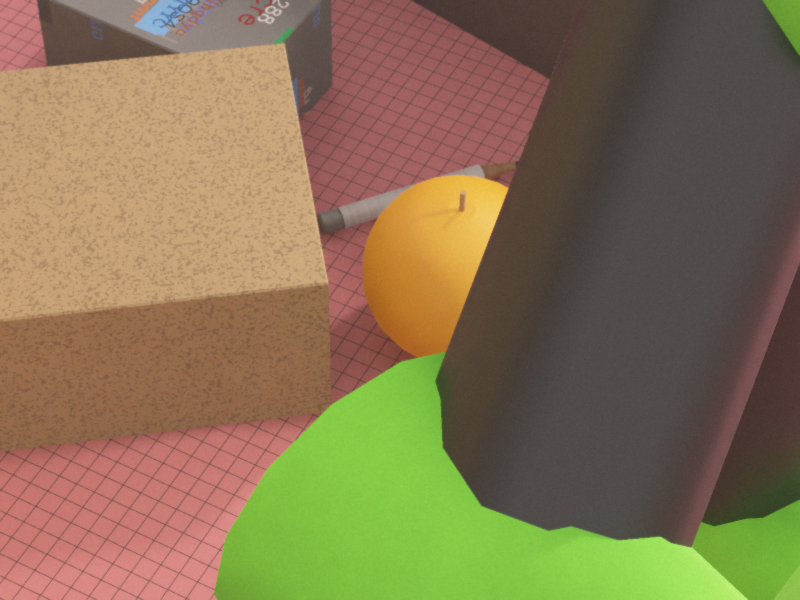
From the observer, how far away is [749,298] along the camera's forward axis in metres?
0.41

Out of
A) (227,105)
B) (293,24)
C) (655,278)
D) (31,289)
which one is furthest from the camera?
(293,24)

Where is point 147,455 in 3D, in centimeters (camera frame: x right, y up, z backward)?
(-10.5, -6.5, -81.1)

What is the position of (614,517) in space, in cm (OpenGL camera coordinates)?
(4.4, -4.5, -40.0)

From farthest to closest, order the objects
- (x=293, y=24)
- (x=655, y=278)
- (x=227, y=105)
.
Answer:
(x=293, y=24)
(x=227, y=105)
(x=655, y=278)

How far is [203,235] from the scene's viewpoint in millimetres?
779

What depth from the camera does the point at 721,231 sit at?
0.40m

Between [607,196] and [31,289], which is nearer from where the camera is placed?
[607,196]

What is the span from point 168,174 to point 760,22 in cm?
43.5

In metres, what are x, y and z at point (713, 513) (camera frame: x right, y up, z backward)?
(0.098, -0.067, -0.614)

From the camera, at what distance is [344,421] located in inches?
16.35

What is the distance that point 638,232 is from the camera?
400 millimetres

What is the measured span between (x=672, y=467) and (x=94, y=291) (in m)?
0.40

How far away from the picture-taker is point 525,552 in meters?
0.39

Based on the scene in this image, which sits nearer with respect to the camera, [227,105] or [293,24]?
[227,105]

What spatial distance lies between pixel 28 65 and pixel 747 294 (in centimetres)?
62.4

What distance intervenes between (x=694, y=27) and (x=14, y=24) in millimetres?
641

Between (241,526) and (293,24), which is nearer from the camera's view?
(241,526)

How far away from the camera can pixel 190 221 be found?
78.4 centimetres

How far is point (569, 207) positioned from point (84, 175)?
0.43m

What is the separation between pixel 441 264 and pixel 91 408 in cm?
15.5

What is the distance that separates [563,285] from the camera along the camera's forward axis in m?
0.40

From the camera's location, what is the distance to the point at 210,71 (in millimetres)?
841
